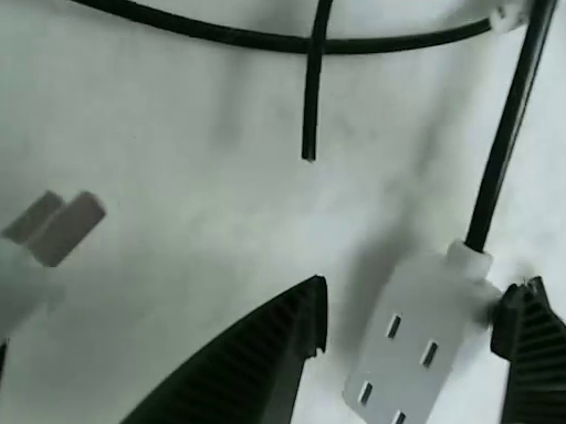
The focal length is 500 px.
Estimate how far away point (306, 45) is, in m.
0.15
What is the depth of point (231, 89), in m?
0.15
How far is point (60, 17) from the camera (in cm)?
15.0
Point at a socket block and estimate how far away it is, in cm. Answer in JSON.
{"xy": [406, 360], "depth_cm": 14.9}
